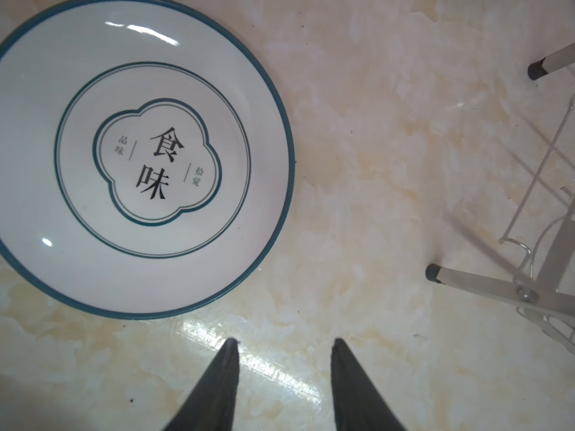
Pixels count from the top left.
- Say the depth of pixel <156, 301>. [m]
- Roughly 0.169 metres
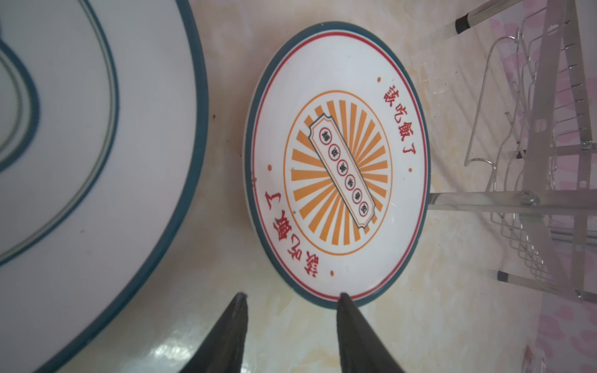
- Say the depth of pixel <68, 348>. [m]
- Roughly 0.067 metres
